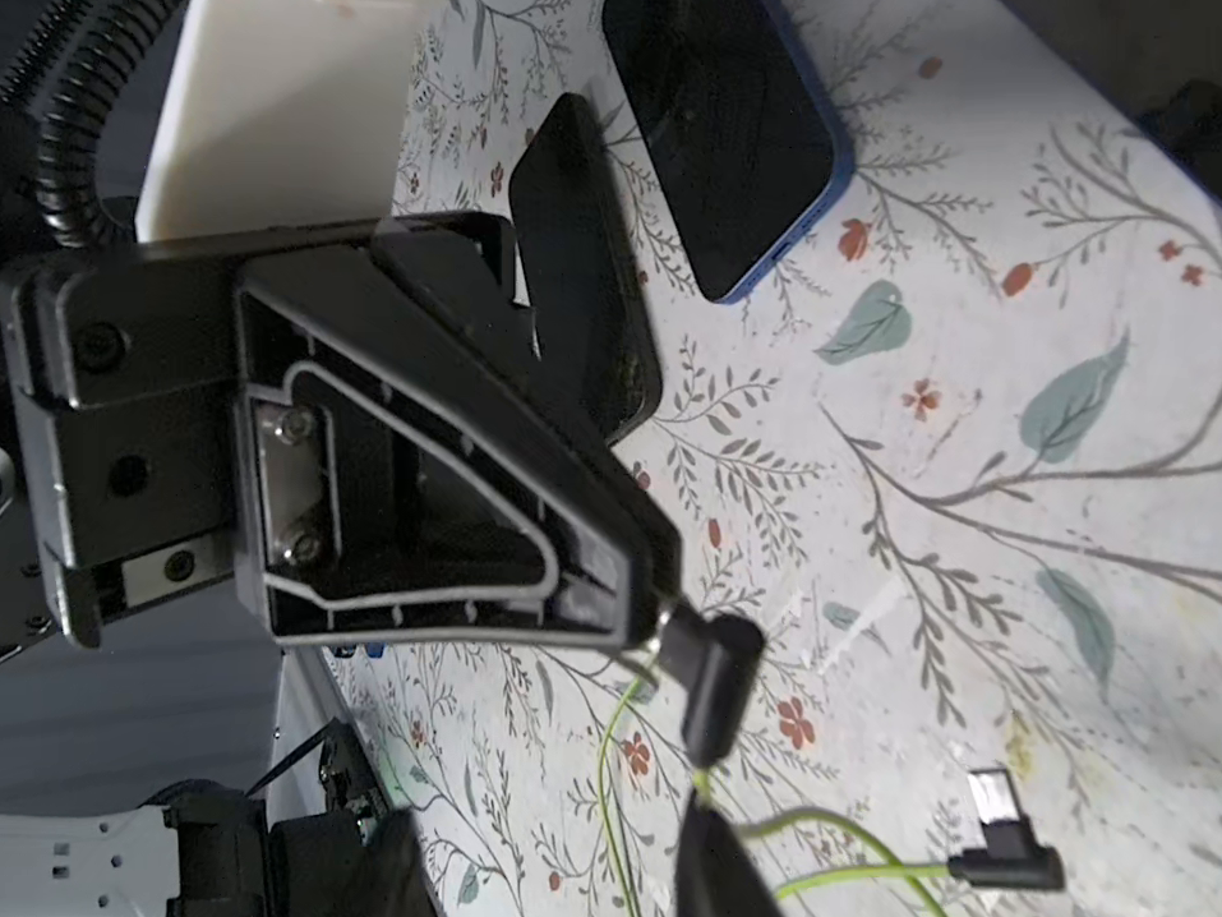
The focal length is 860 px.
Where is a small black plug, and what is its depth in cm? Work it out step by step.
Location: (713, 682)
Edge pixels: (685, 750), (721, 613)
Size in pixels = sqrt((721 - 685)^2 + (750 - 613)^2) = 142 px
Physical size: about 1.6 cm
Depth = focal length * physical size / size in pixels = 860 * 1.6 / 142 = 9.7 cm
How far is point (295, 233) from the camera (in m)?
0.15
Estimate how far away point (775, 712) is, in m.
0.27
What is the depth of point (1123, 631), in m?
0.18
